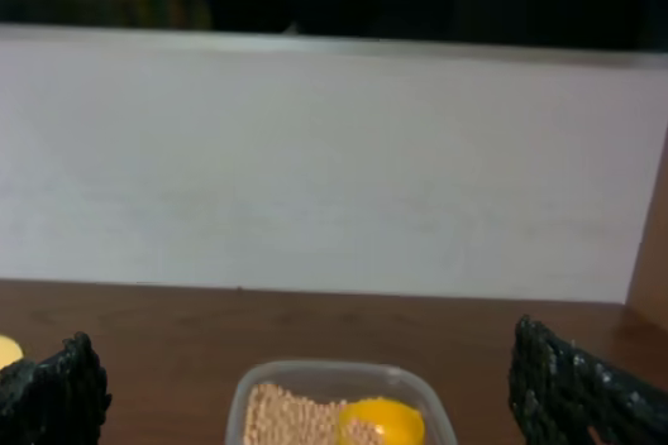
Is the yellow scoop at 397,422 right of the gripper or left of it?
Right
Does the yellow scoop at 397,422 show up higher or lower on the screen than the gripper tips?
Lower
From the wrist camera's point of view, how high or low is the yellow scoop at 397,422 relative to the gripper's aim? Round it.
8 in down
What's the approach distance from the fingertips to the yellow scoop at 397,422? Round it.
6 in
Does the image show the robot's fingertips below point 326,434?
No
